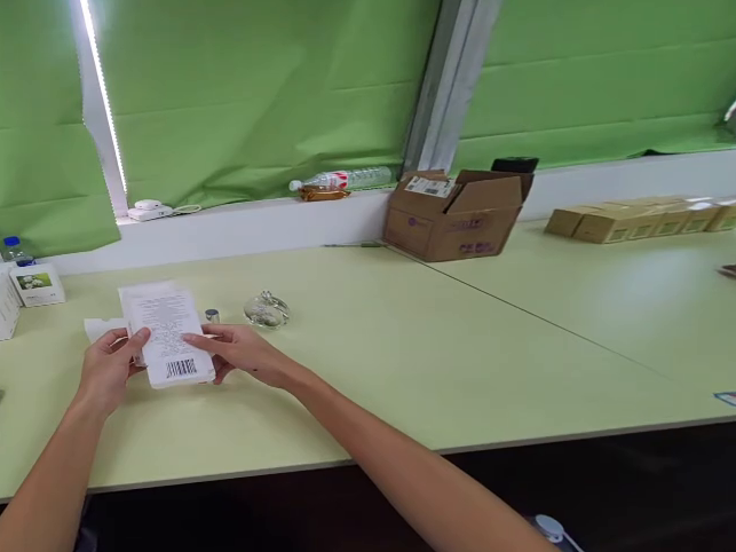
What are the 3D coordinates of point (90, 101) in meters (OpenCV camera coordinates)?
(-0.457, -0.441, 0.518)

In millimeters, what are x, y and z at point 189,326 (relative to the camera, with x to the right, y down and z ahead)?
(-189, 84, 404)

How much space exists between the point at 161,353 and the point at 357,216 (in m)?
0.63

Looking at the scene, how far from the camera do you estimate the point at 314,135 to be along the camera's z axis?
807mm

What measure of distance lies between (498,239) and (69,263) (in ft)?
2.93

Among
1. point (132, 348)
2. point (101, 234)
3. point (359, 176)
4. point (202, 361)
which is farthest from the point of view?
point (359, 176)

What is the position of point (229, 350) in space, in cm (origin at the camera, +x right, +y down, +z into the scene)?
(-13.2, 11.0, 38.8)

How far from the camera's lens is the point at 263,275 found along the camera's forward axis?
78.0cm

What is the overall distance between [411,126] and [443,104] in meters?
0.07

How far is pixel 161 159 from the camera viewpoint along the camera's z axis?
2.283 feet

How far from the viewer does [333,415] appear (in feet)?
1.28

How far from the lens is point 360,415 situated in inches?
15.35

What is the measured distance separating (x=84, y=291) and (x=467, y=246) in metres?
0.76

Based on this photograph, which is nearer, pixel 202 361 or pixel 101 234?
pixel 202 361

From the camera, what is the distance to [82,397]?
0.974 ft

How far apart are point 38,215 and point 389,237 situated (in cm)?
76.8

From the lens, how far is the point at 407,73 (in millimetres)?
863

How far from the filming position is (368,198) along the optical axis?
2.961 ft

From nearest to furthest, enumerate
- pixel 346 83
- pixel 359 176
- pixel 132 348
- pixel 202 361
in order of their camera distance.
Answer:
1. pixel 132 348
2. pixel 202 361
3. pixel 346 83
4. pixel 359 176

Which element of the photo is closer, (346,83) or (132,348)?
(132,348)

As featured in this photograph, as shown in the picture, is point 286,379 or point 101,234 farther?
point 101,234

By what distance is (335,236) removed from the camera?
901 millimetres

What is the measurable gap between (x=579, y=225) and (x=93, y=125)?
1015 mm
